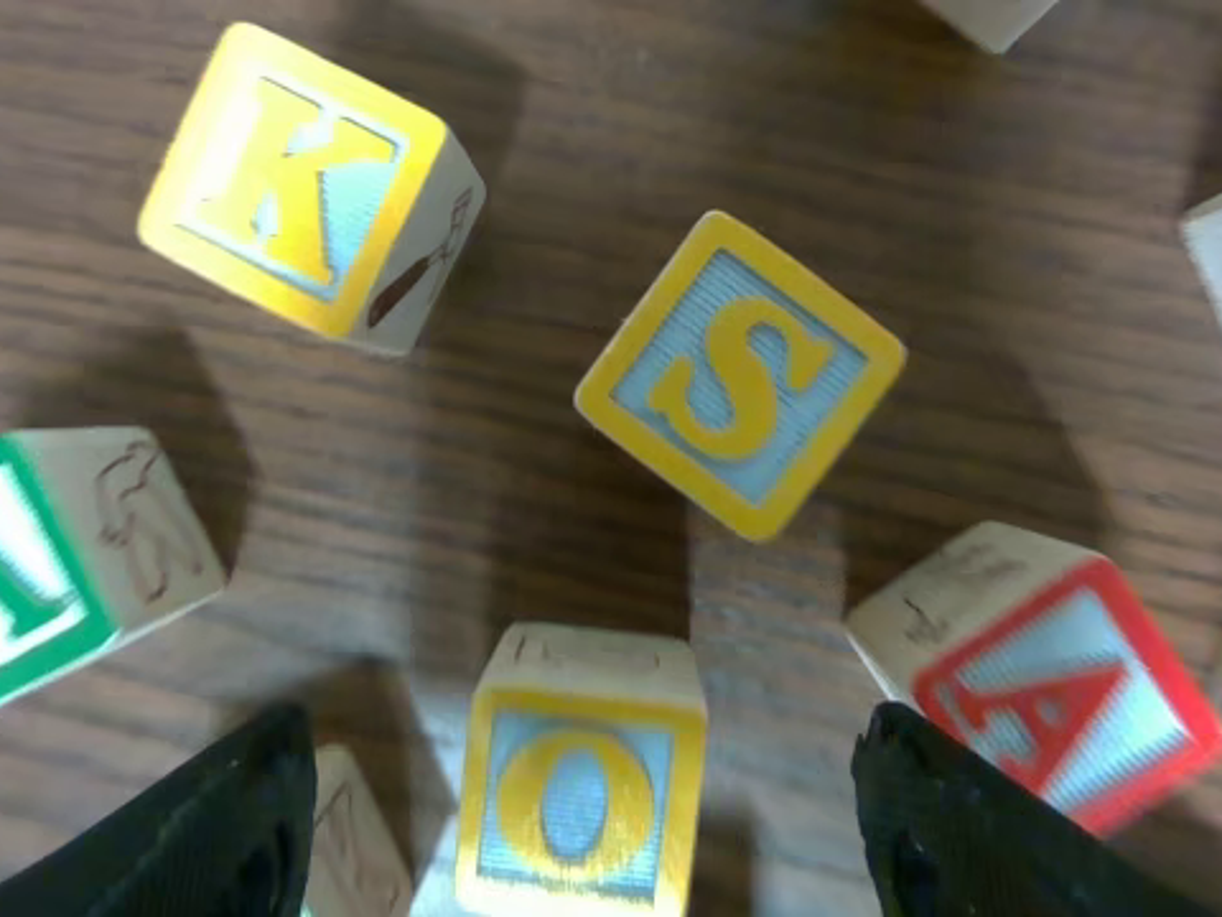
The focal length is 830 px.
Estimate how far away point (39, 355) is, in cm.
13.4
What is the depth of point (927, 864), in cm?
8.4
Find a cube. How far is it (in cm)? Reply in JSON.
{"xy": [314, 199], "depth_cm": 10.0}
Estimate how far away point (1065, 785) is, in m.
0.100
